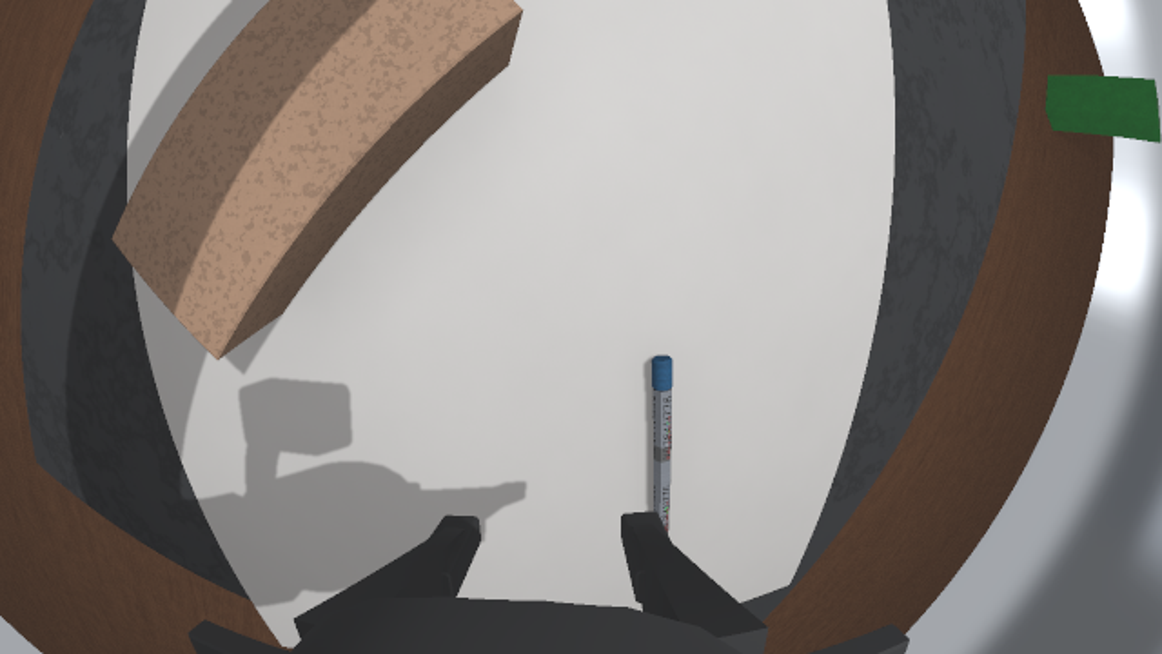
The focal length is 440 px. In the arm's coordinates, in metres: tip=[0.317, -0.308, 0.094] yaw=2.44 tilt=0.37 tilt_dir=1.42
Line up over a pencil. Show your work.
Pencil: pixel (661, 433)
Going straight down, the gripper lands at: (522, 414)
Error right in the picture: about 0.061 m
Error up in the picture: about -0.015 m
Picture right, in the arm's axes = (cos(yaw), sin(yaw)) = (cos(2.44), sin(2.44)) = (-0.764, 0.645)
Picture up, in the arm's axes = (-sin(yaw), cos(yaw)) = (-0.645, -0.764)
Move = error right * picture right + error up * picture up = 0.061 * (-0.764, 0.645) + (-0.015) * (-0.645, -0.764) = (-0.037, 0.051) m
Goal = tip + move = (0.317, -0.308) + (-0.037, 0.051) = (0.280, -0.257) m
Distance to move = sqrt((-0.037)^2 + 0.051^2) = 0.063 m
Already lined up (within 0.02 m)? 0.063 >= 0.02, so no
